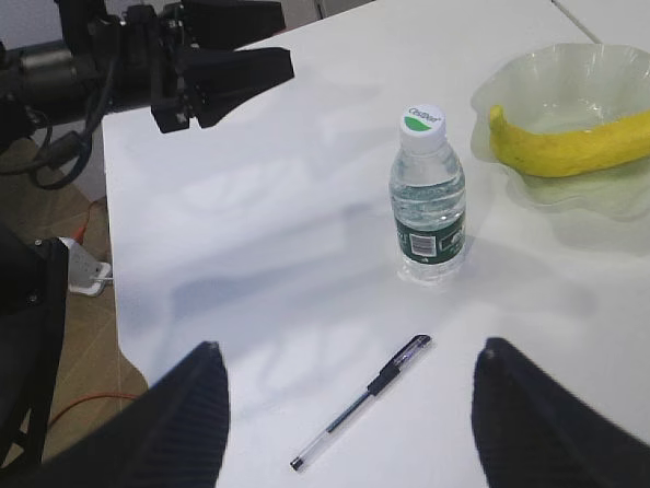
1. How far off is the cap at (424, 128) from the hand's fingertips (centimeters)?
~28.5 cm
